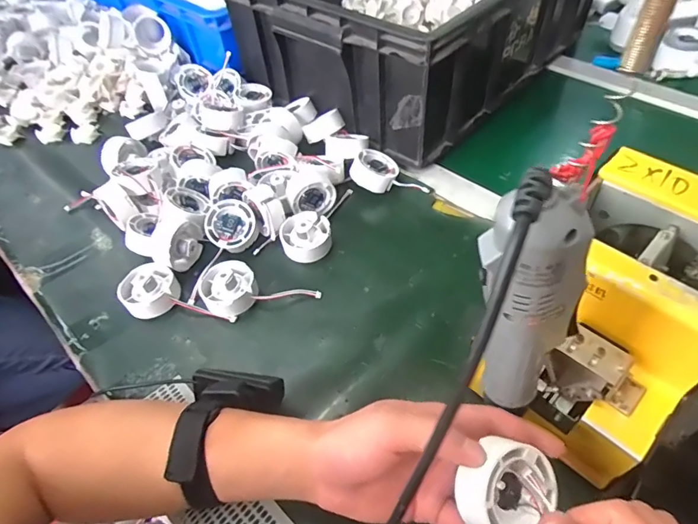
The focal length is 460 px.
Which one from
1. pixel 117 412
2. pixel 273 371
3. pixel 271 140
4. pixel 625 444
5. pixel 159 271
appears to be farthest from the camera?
pixel 271 140

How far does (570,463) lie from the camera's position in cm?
31.9

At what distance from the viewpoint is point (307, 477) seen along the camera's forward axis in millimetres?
291

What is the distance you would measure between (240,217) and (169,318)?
13.1 centimetres

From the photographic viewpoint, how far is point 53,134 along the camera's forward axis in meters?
0.70

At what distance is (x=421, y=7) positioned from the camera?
68.9cm

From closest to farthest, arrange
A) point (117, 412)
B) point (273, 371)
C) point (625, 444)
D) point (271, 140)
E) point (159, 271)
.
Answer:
point (625, 444)
point (117, 412)
point (273, 371)
point (159, 271)
point (271, 140)

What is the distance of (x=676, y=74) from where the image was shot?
0.67m

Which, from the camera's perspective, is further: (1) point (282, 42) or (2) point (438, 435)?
(1) point (282, 42)

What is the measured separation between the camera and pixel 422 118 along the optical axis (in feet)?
1.71

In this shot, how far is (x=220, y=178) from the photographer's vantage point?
1.759ft

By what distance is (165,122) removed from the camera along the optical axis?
660mm

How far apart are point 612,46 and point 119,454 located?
0.89 metres

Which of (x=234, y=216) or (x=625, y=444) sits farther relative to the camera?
(x=234, y=216)

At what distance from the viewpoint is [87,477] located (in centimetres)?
29.9

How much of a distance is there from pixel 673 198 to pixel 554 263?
0.20 meters

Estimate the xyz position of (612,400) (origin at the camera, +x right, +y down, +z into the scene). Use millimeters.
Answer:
(170, 89, 295)

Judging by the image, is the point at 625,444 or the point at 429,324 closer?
the point at 625,444

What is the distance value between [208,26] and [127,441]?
58.9cm

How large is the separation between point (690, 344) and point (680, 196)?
4.23 inches

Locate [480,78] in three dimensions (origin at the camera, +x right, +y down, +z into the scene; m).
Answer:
(0.166, -0.231, 0.575)

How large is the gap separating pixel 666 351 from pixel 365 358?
226 millimetres

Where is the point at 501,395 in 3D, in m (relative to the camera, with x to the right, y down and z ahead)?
(0.093, 0.081, 0.277)
